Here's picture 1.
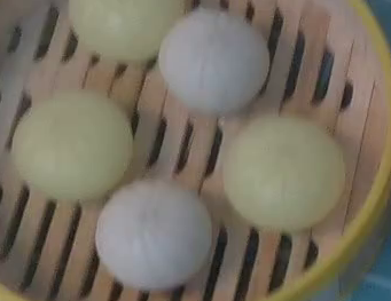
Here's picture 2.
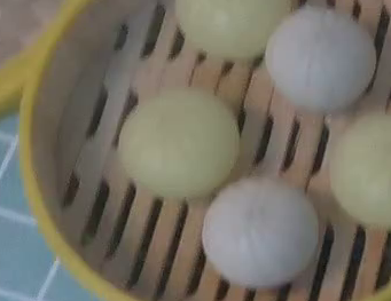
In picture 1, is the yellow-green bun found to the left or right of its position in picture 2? left
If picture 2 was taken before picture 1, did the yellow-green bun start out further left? no
